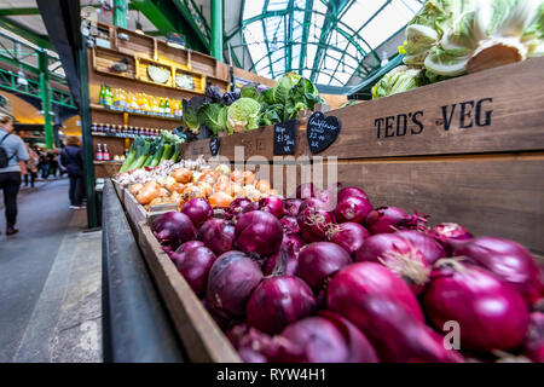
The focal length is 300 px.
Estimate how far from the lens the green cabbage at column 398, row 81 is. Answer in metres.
It's 0.852 metres away.
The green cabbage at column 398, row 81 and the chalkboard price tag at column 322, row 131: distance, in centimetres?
That's roughly 25.3 centimetres.
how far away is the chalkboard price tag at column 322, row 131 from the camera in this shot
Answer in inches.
About 36.0 inches.
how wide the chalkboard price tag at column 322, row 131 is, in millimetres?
About 124 millimetres.
